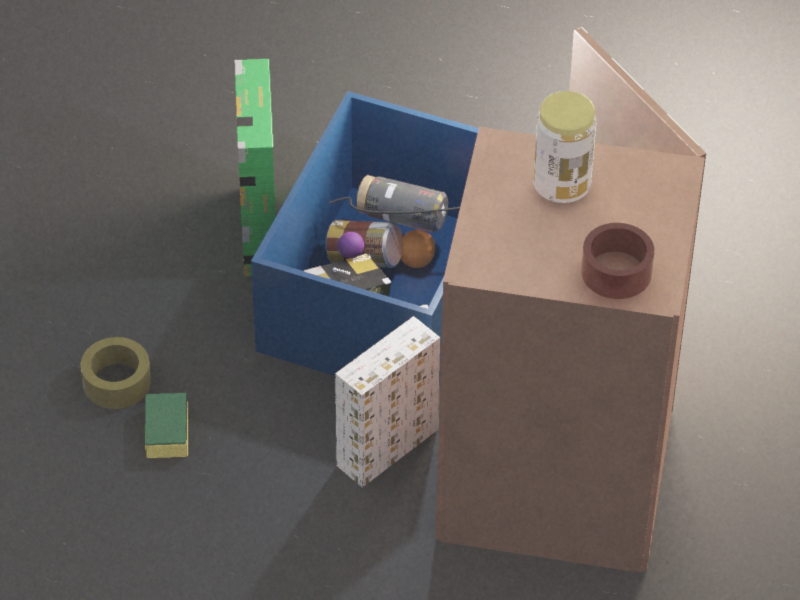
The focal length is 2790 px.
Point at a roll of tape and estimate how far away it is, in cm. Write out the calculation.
Pixel: (112, 356)
Edge pixels: (116, 337), (116, 408)
Apparent span = 408 - 337 = 71 px
Real span: about 11.8 cm
Distance = focal length * real span / apparent span = 2790 * 11.8 / 71 = 463.7 cm
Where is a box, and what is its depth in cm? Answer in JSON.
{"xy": [387, 401], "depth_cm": 421.5}
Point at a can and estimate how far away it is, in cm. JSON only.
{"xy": [374, 238], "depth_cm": 451.8}
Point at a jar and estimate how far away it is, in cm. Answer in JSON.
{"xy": [402, 200], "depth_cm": 450.6}
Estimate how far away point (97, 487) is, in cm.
431.4
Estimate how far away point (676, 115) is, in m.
4.850
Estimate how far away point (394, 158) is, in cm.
463.3
